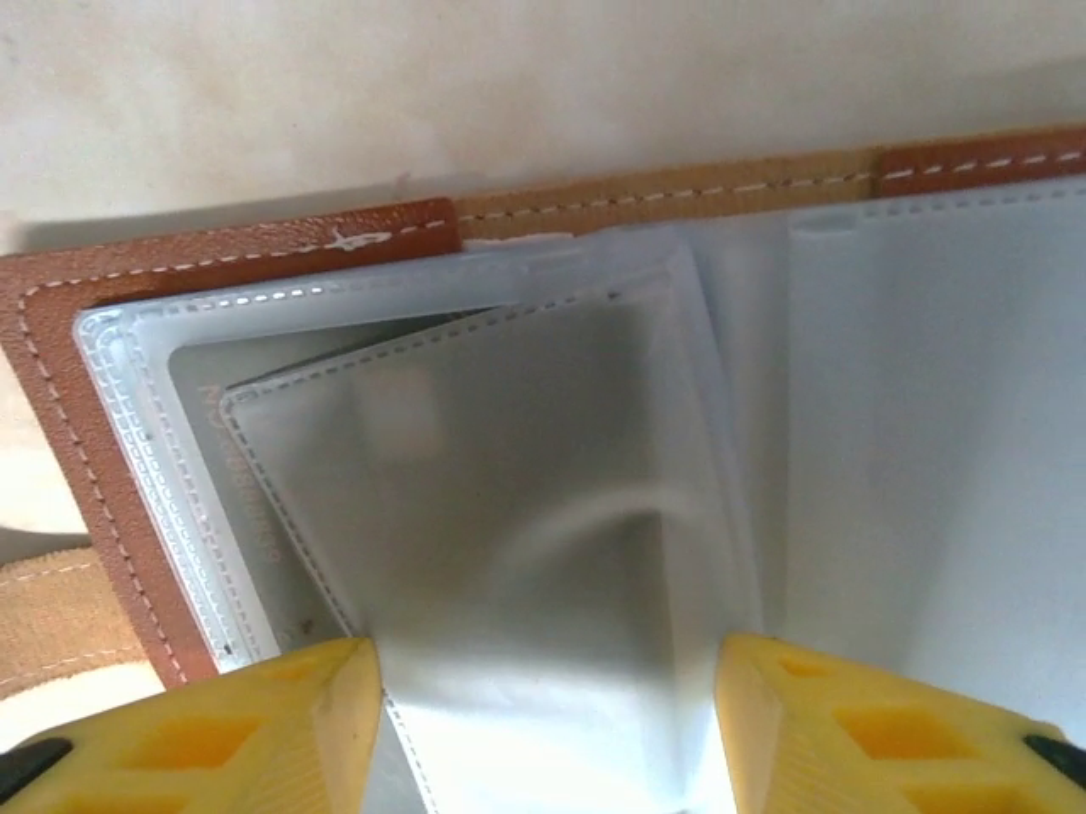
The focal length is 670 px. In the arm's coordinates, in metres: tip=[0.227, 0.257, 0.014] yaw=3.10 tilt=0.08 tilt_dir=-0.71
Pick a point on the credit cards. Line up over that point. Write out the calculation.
Credit cards: at (509, 526)
Where the gripper would land: (547, 664)
Offset right in the picture ≈ -0.005 m
Offset up in the picture ≈ 0.022 m
Picture right, in the arm's axes = (cos(yaw), sin(yaw)) = (cos(3.10), sin(3.10)) = (-0.999, 0.042)
Picture up, in the arm's axes = (-sin(yaw), cos(yaw)) = (-0.042, -0.999)
Move = offset right × picture right + offset up × picture up = -0.005 × (-0.999, 0.042) + 0.022 × (-0.042, -0.999) = (0.004, -0.022) m
Goal = tip + move = (0.227, 0.257) + (0.004, -0.022) = (0.231, 0.235) m
Length of the move = √(0.004² + (-0.022)²) = 0.022 m
Lined up before moving (within 0.02 m)? 0.022 ≥ 0.02, so no
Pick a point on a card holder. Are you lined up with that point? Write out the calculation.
Card holder: at (68, 390)
Where the gripper would land: (547, 664)
Offset right in the picture ≈ -0.061 m
Offset up in the picture ≈ 0.040 m
Picture right, in the arm's axes = (cos(yaw), sin(yaw)) = (cos(3.10), sin(3.10)) = (-0.999, 0.042)
Picture up, in the arm's axes = (-sin(yaw), cos(yaw)) = (-0.042, -0.999)
Move = offset right × picture right + offset up × picture up = -0.061 × (-0.999, 0.042) + 0.040 × (-0.042, -0.999) = (0.059, -0.043) m
Goal = tip + move = (0.227, 0.257) + (0.059, -0.043) = (0.286, 0.214) m
Length of the move = √(0.059² + (-0.043)²) = 0.073 m
Lined up (within 0.02 m)? 0.073 ≥ 0.02, so no
